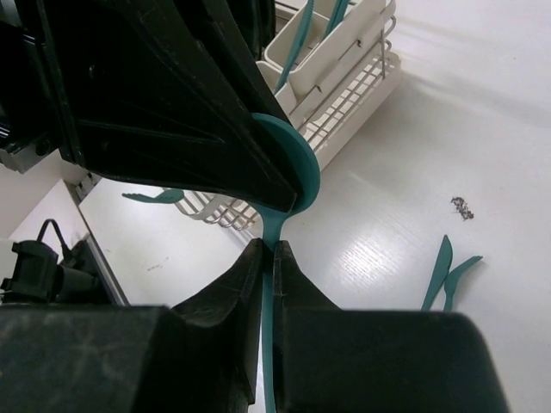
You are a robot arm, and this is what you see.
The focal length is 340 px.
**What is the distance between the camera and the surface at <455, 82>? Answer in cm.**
Depth: 41.6cm.

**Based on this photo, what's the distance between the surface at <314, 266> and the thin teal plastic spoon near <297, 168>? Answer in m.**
The distance is about 0.291m.

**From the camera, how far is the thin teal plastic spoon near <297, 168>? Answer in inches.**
I'd say 5.1in.

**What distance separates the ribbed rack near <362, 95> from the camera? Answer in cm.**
About 40.2cm from the camera.

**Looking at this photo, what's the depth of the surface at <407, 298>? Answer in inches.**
The surface at <407, 298> sits about 13.7in away.

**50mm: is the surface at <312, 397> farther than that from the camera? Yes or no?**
no

